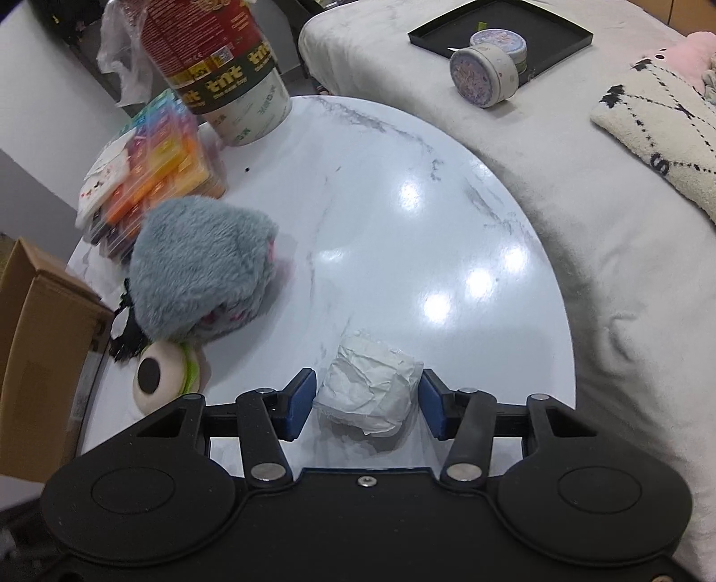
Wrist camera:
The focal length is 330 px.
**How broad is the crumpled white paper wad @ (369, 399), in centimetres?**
It measures about 3.8 centimetres.

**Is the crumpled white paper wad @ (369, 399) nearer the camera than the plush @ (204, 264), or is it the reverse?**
The crumpled white paper wad, I think.

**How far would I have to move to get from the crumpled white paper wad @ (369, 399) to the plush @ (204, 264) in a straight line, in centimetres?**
About 10.7 centimetres, straight-line.

